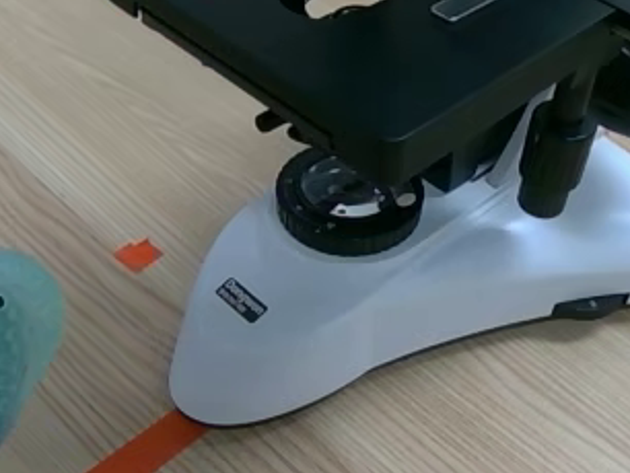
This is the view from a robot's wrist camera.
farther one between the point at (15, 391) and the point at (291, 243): point at (291, 243)
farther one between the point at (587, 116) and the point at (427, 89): point at (587, 116)
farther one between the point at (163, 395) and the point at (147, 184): point at (147, 184)
